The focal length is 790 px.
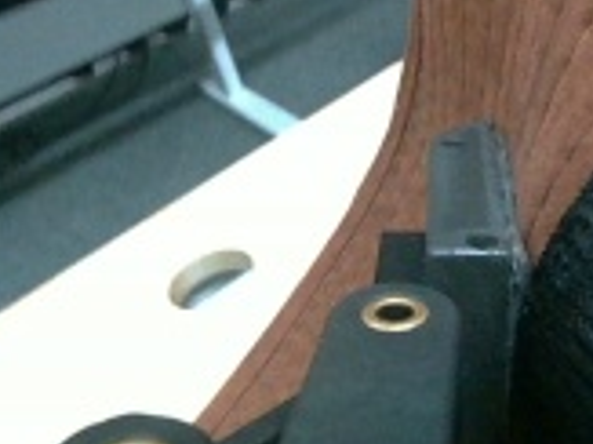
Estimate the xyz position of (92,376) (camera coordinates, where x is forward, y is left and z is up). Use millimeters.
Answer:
(435, 101, -78)

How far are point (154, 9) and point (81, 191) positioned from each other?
1.390 ft

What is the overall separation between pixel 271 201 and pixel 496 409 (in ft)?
1.40

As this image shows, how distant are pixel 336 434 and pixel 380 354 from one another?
11 mm

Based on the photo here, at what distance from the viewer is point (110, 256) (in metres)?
0.51

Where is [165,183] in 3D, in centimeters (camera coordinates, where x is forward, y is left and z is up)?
(174.0, 26.5, 8.3)

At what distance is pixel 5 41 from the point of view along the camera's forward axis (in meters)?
1.64

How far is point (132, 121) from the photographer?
1997 millimetres

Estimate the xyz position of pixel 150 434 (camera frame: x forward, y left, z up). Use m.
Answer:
(0.069, 0.011, -0.017)

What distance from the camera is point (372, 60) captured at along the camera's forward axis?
75.15 inches

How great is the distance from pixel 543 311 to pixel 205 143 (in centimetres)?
176.6

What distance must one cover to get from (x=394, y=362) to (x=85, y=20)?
174.5 cm

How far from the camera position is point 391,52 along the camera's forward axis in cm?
191.3

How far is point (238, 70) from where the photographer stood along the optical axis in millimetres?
1884

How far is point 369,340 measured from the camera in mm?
73

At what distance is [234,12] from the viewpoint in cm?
235.7

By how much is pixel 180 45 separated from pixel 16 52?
0.68 metres

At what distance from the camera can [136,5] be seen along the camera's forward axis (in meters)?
1.75
